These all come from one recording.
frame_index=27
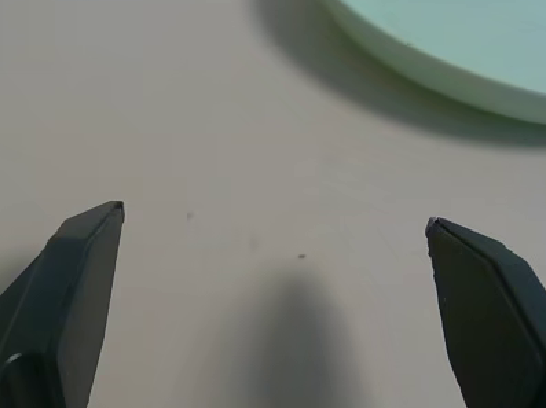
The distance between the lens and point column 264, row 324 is 6.1 inches.
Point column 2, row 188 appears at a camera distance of 6.8 inches.
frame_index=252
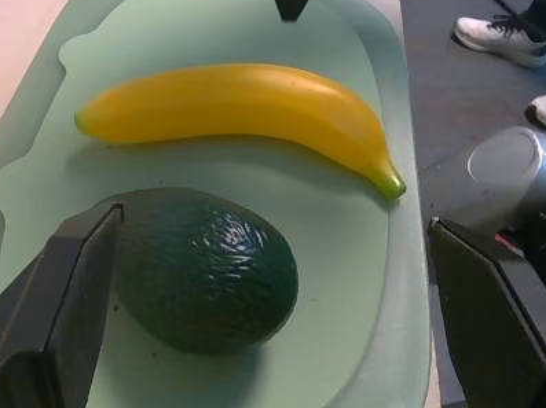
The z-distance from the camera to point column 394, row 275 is 9.2 inches.
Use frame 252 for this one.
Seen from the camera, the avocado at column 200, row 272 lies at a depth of 6.5 inches.
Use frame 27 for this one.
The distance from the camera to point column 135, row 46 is 8.9 inches.
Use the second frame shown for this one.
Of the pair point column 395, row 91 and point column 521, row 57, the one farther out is point column 521, row 57.
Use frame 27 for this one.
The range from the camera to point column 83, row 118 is 7.7 inches.
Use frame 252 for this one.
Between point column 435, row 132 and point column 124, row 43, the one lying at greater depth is point column 435, row 132.
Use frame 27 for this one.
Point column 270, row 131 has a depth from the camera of 7.9 inches.
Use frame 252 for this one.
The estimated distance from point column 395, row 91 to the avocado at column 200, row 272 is 7.5 inches.
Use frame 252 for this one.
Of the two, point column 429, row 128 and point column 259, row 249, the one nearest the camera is point column 259, row 249.
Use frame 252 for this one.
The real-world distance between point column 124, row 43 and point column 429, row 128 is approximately 48.2 inches.
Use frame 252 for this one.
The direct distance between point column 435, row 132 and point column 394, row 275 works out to 49.6 inches.
